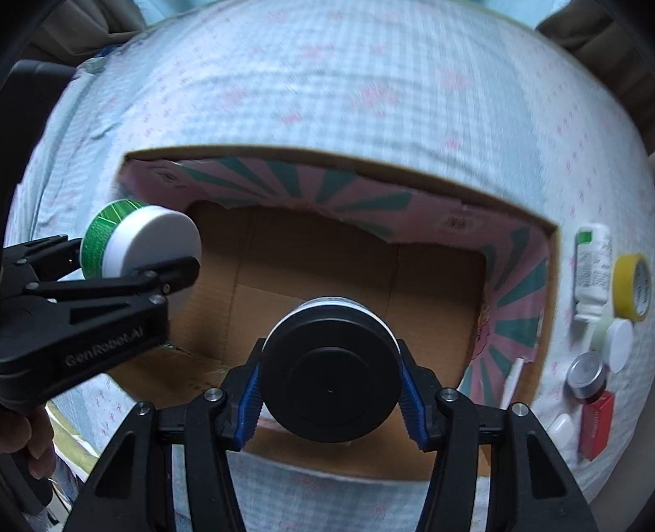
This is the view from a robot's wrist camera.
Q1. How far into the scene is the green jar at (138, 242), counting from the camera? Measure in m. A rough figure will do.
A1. Close to 0.09 m.

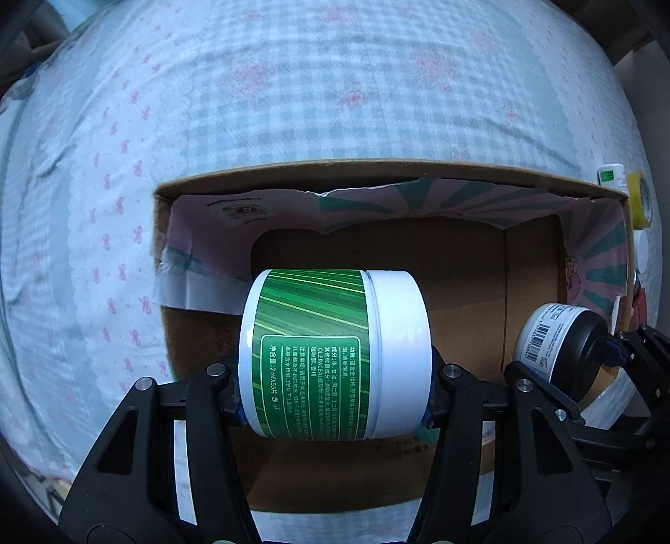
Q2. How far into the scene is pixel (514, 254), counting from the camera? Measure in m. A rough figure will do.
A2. Close to 0.18 m.

